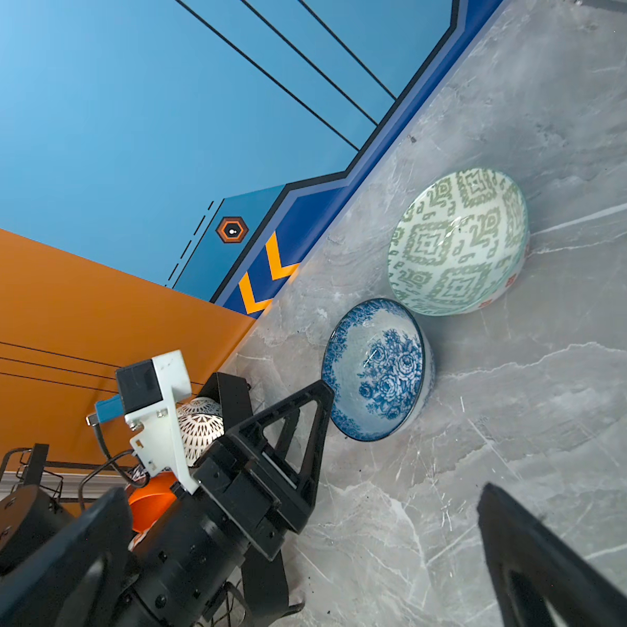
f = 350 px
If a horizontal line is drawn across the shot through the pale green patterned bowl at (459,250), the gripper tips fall below it.
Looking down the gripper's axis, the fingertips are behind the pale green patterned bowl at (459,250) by 9.9 in.
